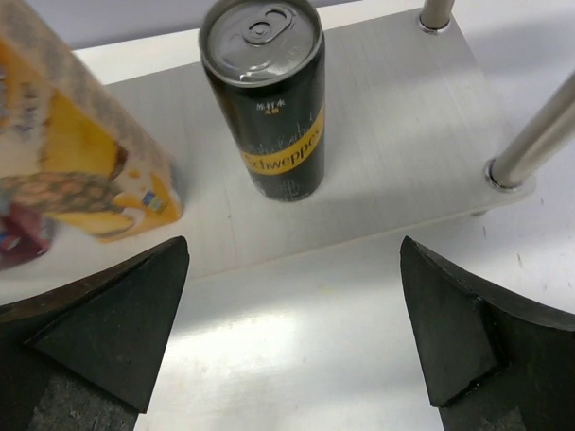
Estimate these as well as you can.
**Determine the axial distance between the fingertips and the dark can @ [261, 34]. Give it in mm. No need to be exact.**
The fingertips would come level with the dark can @ [261, 34] after a forward move of 77 mm.

**I'm aiming for the dark can @ [261, 34]: left or right from here?**
The lateral correction needed for the dark can @ [261, 34] is to the left.

